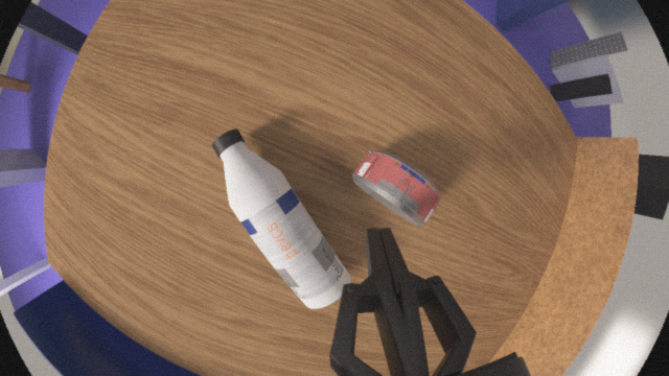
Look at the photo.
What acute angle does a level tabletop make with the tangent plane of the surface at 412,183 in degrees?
about 13 deg
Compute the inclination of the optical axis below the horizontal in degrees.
about 79 deg
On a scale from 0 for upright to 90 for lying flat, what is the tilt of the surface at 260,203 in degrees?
about 83 deg
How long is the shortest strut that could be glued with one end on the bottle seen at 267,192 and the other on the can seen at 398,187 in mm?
about 53 millimeters
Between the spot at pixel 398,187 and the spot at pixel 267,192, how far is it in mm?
about 106 millimeters
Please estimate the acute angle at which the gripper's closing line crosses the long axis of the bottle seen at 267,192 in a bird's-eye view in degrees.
about 60 deg
